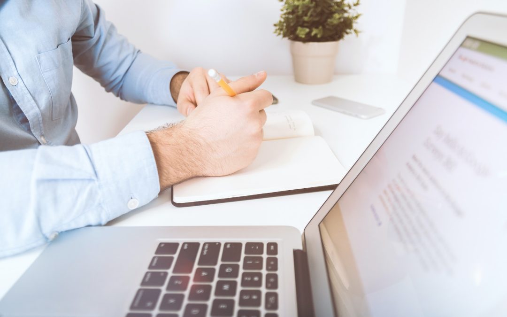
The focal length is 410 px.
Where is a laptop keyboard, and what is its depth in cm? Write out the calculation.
Location: (210, 280)
Endpoints: (138, 289), (278, 275)
Size in the image = sqrt((278 - 138)**2 + (289 - 275)**2) = 141 px
Physical size ~ 10.9 cm
Depth = focal length * physical size / size in the image = 410 * 10.9 / 141 = 31.7 cm
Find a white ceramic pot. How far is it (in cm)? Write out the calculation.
Location: (314, 61)
Endpoints: (293, 65), (335, 56)
Size in the image = sqrt((335 - 293)**2 + (65 - 56)**2) = 43 px
Physical size ~ 8.7 cm
Depth = focal length * physical size / size in the image = 410 * 8.7 / 43 = 83.0 cm
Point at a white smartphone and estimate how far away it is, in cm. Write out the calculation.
Location: (349, 107)
Endpoints: (312, 101), (385, 112)
Size in the image = sqrt((385 - 312)**2 + (112 - 101)**2) = 74 px
Physical size ~ 12.1 cm
Depth = focal length * physical size / size in the image = 410 * 12.1 / 74 = 67.0 cm
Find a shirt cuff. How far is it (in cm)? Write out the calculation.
Location: (125, 173)
Endpoints: (124, 212), (125, 134)
Size in the image = sqrt((125 - 124)**2 + (212 - 134)**2) = 78 px
Physical size ~ 8.0 cm
Depth = focal length * physical size / size in the image = 410 * 8.0 / 78 = 42.1 cm
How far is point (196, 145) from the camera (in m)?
0.462
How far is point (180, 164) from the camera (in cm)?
45.1
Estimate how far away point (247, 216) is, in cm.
40.9
